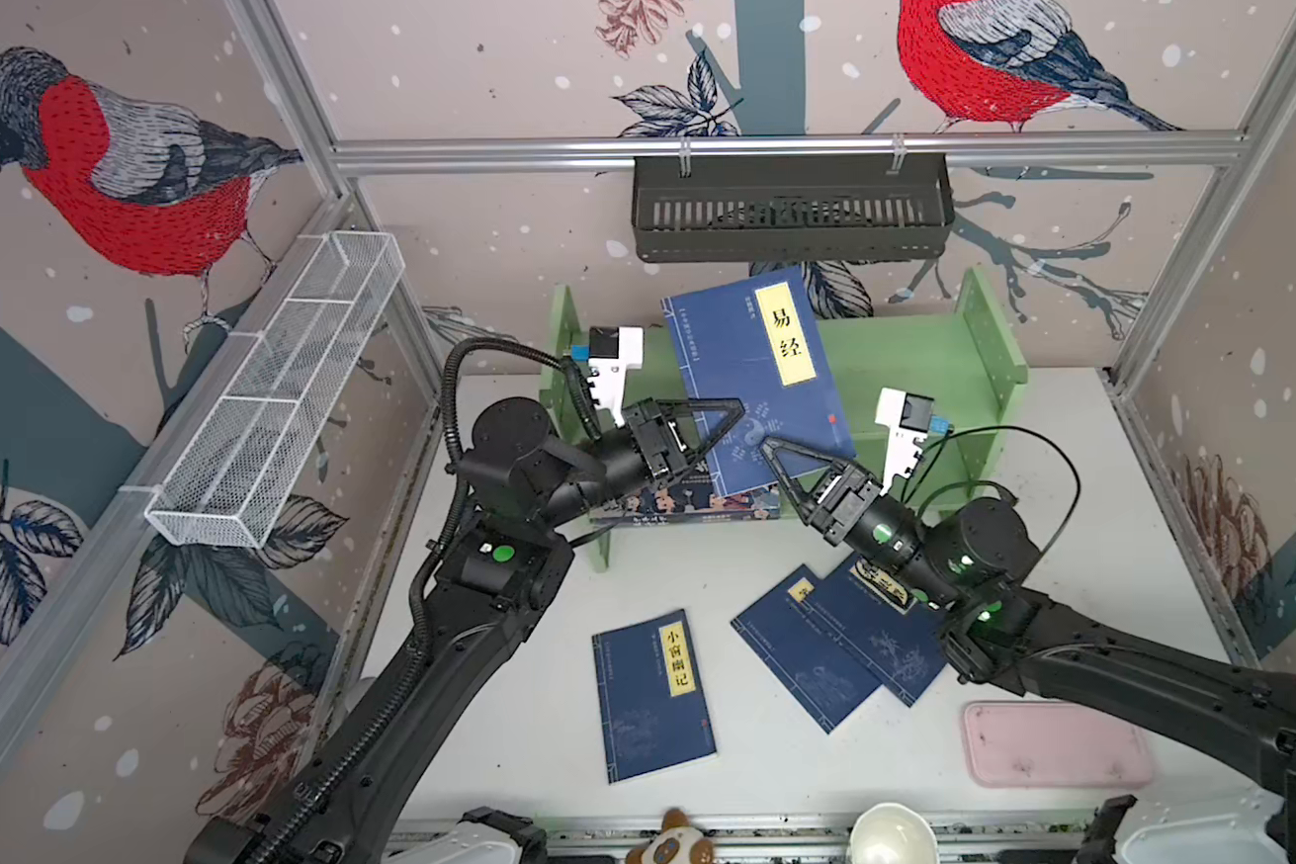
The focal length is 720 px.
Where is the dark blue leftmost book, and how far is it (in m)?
(654, 707), 0.865 m
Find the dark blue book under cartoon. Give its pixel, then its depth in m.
(797, 627), 0.928 m
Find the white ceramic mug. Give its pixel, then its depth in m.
(895, 852), 0.758 m
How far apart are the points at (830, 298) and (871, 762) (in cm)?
68.8
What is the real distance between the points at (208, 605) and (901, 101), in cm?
99.6
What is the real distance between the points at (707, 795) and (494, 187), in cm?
84.2
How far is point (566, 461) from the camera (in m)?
0.517
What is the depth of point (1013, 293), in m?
1.157
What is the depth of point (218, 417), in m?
0.714
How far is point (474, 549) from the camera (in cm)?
54.4
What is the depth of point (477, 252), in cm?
108.1
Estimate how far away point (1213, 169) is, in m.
0.978
